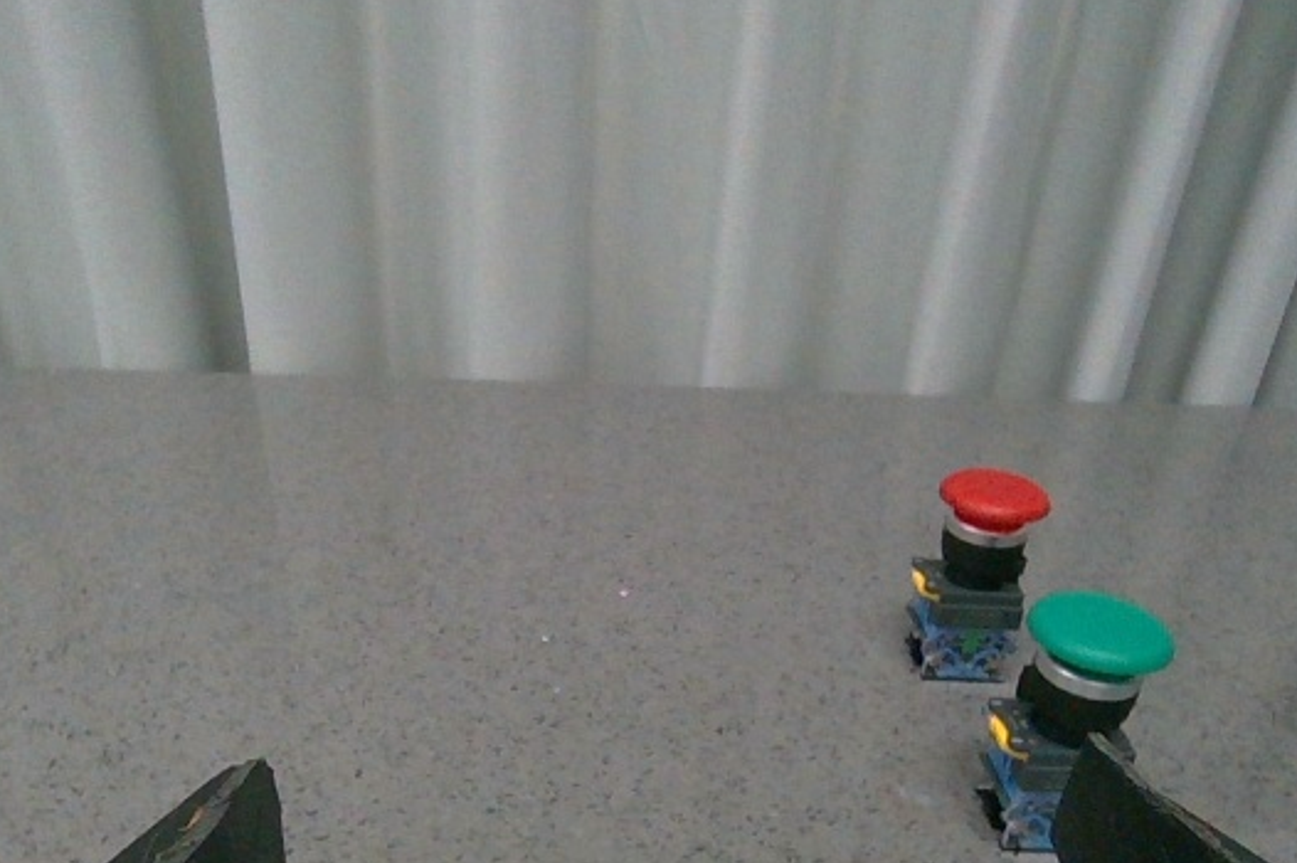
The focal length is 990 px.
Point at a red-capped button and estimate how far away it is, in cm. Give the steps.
Position in the image: (999, 501)
Edges: (945, 501), (1049, 501)
Size in the image = 1049 - 945 = 104 px
Physical size ~ 3.6 cm
Distance from the camera = focal length * physical size / size in the image = 990 * 3.6 / 104 = 34.3 cm
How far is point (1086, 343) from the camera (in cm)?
66.5
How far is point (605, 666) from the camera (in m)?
0.386
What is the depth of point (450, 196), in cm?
63.9
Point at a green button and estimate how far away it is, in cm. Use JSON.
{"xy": [1098, 634], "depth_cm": 27.1}
